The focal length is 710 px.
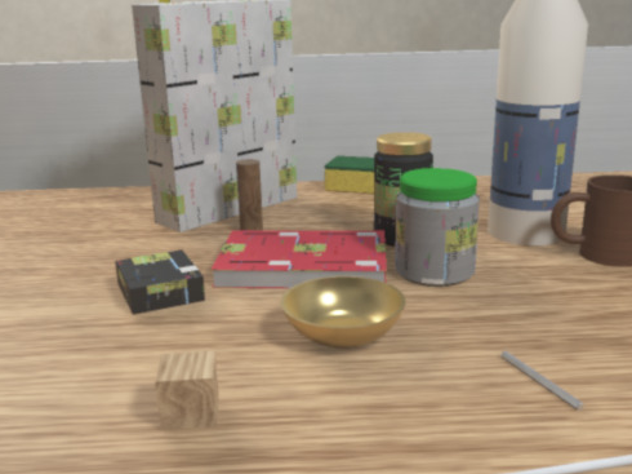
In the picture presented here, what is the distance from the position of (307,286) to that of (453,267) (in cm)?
14.9

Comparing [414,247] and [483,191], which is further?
[483,191]

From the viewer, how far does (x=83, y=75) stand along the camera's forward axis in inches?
46.22

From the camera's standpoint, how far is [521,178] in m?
0.771

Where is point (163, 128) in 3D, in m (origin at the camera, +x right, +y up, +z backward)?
(-0.178, 0.126, -0.829)

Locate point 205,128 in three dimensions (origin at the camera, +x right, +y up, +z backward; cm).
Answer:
(-13.2, 13.0, -85.3)

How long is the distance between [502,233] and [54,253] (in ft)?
1.661

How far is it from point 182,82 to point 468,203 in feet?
1.188

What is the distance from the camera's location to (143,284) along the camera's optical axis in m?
0.644

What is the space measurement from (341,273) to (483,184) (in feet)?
1.399

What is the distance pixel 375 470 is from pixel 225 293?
29.7cm

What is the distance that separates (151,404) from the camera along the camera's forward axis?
0.505 m

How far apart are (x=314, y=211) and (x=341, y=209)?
1.40 inches

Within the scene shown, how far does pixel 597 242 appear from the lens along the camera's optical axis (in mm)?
731

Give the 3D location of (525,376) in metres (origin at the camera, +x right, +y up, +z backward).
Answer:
(0.157, -0.104, -0.530)

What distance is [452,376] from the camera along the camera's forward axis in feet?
1.748

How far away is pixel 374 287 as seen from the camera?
62.6 centimetres

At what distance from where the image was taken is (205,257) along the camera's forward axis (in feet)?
2.557

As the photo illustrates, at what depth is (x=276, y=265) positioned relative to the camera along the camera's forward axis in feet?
2.295
